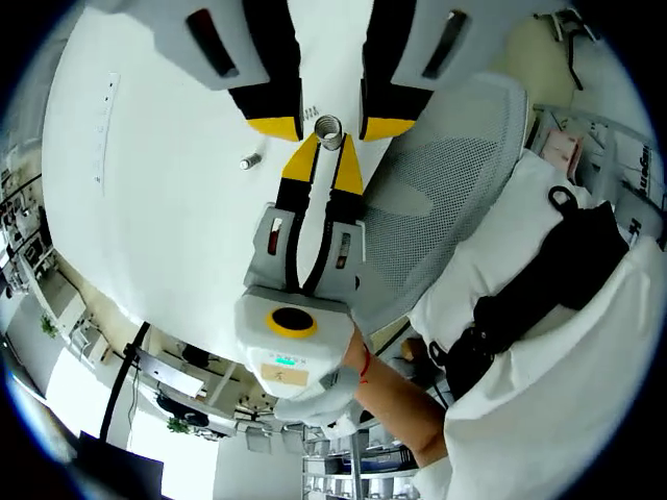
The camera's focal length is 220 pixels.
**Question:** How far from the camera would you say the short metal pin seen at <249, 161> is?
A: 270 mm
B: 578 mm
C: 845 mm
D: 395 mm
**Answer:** A

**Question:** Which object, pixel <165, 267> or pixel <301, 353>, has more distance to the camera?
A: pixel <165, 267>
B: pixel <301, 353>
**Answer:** A

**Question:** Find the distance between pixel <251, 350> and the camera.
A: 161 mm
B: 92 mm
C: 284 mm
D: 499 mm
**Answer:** B

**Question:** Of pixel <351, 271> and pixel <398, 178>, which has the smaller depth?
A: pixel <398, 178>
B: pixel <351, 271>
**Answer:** B

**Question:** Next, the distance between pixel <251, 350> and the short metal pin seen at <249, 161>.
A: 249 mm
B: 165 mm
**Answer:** A

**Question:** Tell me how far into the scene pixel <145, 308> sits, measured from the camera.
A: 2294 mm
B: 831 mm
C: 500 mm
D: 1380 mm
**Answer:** C

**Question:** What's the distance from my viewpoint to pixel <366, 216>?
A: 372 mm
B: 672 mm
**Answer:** A

